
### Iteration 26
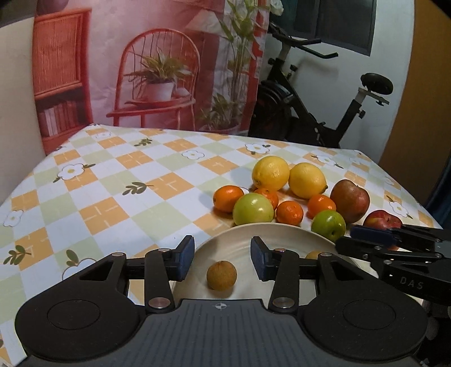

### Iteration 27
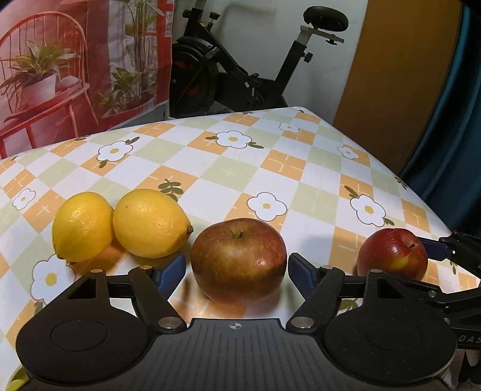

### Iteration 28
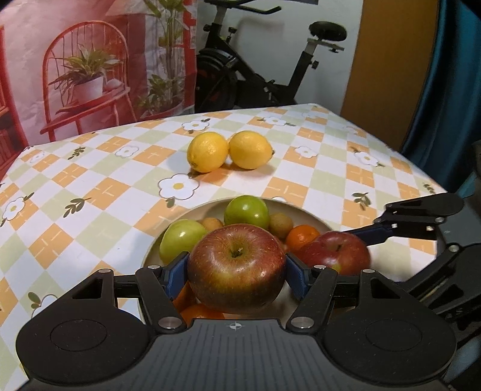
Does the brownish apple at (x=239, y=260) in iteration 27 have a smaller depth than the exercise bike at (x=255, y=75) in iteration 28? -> yes
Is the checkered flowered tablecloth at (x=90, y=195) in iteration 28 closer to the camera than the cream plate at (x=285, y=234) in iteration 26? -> no
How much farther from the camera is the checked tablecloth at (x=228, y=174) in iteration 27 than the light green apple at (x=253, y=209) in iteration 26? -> 0.042m
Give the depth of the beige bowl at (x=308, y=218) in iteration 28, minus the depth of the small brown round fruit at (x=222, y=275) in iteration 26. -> 0.065m
